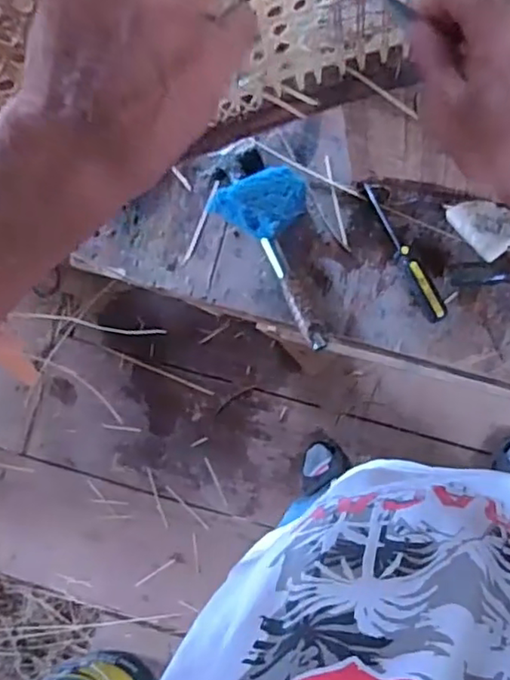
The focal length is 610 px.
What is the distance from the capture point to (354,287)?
672 mm

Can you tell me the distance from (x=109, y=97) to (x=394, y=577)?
0.902ft

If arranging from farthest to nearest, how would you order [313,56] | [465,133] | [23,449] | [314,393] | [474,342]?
[23,449] → [314,393] → [474,342] → [313,56] → [465,133]

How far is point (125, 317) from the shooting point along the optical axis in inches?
58.98

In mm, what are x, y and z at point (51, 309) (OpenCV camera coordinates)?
(-453, -51, 1610)

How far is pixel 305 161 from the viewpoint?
27.84 inches

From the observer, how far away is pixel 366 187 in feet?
2.200

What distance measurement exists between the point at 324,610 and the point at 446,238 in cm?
47.0

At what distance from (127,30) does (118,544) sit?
1.330 metres

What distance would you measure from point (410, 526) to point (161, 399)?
3.777ft

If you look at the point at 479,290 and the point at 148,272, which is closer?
the point at 479,290

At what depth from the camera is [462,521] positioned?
35.2 centimetres

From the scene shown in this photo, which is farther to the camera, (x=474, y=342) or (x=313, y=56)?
(x=474, y=342)

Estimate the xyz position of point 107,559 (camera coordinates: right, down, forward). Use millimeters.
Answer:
(-330, 529, 1469)

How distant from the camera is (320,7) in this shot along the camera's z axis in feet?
1.447

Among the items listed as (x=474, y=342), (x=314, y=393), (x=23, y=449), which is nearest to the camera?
(x=474, y=342)

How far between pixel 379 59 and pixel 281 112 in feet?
0.282

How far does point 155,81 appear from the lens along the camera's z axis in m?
0.319

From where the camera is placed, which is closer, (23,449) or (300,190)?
(300,190)

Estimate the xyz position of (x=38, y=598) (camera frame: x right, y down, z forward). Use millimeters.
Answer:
(-520, 658, 1581)

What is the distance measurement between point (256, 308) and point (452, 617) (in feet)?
1.566

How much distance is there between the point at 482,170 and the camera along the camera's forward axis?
0.342 m

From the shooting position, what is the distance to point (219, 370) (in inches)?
57.09
